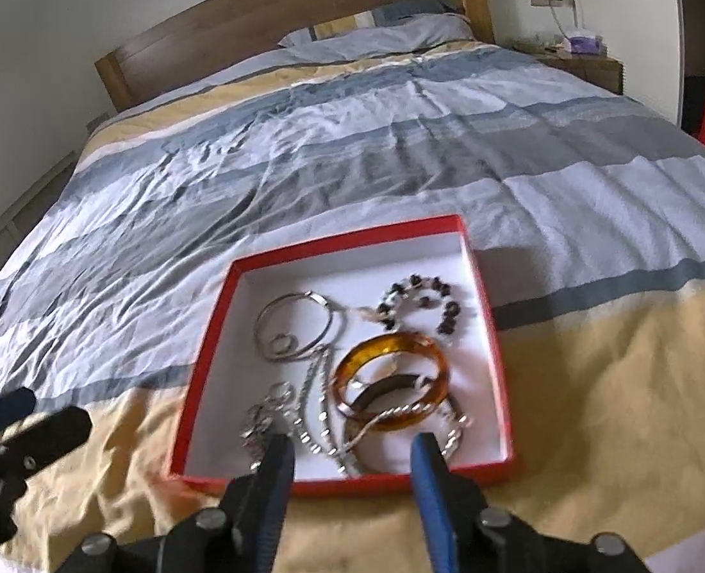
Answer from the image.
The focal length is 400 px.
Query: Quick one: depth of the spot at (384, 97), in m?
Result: Roughly 0.787 meters.
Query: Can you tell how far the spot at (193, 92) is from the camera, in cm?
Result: About 135.1 centimeters from the camera.
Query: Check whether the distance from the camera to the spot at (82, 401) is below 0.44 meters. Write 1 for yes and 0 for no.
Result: 1
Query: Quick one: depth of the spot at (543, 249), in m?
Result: Roughly 0.304 meters.
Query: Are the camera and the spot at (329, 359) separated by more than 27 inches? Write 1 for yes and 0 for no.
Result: 0
